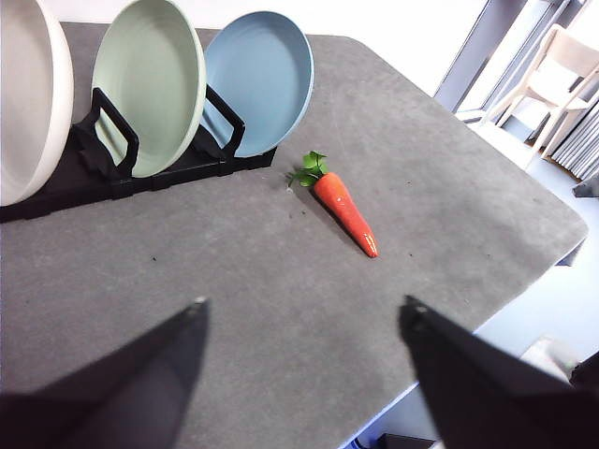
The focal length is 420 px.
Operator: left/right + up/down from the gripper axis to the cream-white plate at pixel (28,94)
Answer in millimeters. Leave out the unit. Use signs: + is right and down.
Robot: (-271, -46)
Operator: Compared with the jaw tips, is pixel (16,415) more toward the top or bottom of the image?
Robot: Bottom
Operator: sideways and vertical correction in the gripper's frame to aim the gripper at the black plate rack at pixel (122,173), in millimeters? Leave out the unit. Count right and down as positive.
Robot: (-211, 44)
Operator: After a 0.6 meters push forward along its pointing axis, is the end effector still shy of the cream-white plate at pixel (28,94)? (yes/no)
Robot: No
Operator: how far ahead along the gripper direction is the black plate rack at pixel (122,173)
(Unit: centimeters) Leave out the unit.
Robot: 36.3
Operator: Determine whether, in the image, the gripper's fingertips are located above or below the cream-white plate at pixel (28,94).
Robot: Below
